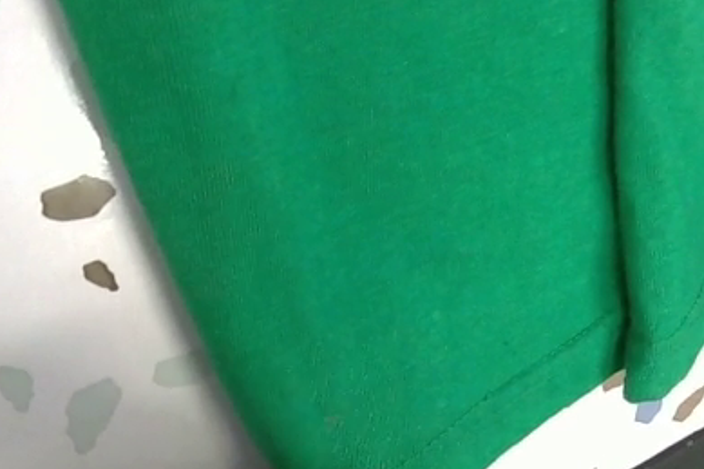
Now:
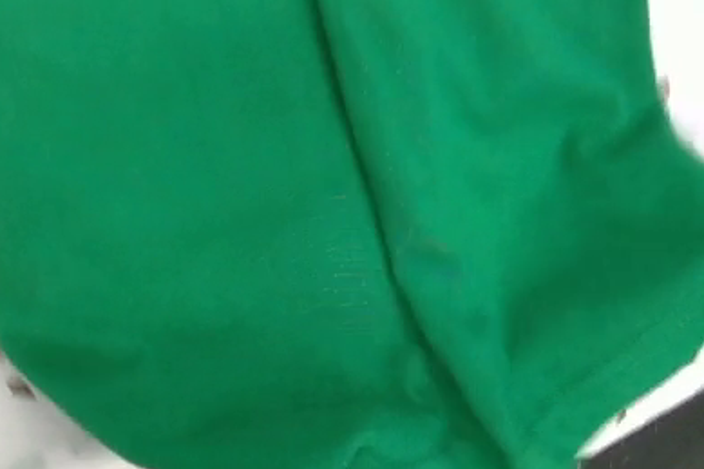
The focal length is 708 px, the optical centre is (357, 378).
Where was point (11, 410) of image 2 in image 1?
[82, 304]
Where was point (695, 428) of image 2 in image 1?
out of view
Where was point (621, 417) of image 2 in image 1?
out of view
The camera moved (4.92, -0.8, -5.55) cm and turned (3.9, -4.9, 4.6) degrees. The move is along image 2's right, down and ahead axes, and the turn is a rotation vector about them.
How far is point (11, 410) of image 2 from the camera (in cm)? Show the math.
In image 1: (82, 304)
Lens distortion: small
Without the rotation = (82, 304) rotated by (-3.9, 4.9, -4.6) degrees = (148, 373)
Disparity in x = 148 - 11 = 137 px
Pixels from centre = 148 - 357 = -209 px
Depth = (focal length * move right - pixels from centre * move ahead) / disparity = (708 * 4.92 - (-209) * (-5.55)) / 137 = (3483.36 - 1159.95) / 137 = 2323.41 / 137 = 17.0 cm
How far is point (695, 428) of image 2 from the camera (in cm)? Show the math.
In image 1: out of view, so can't triangulate
Estimated depth ≈ 32.8 cm
